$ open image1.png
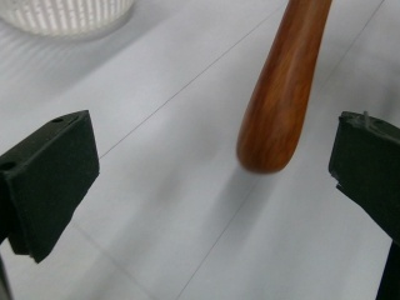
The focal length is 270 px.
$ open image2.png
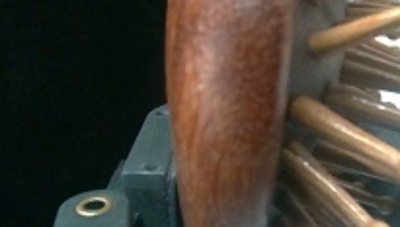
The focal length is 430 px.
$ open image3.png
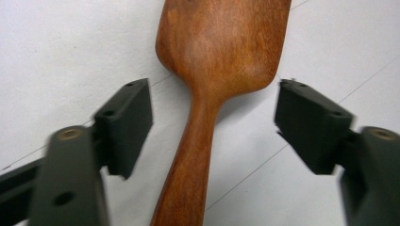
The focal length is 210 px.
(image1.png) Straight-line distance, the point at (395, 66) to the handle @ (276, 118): 283 mm.
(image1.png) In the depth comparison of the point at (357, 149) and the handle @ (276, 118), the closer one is the point at (357, 149).
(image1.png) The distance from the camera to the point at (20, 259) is 142 mm.
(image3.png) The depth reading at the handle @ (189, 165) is 103 mm.
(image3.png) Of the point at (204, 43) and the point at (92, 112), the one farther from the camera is the point at (92, 112).
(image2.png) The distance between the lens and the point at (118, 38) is 1272 mm.
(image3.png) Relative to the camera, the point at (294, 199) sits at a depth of 145 mm.
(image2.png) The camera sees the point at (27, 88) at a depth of 1162 mm.
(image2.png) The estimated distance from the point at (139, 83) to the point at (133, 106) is 75 mm.
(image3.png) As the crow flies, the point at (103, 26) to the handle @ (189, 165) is 130 mm.
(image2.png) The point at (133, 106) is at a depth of 1330 mm.
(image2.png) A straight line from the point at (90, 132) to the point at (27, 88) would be 212 mm long.
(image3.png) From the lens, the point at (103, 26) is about 159 mm away.
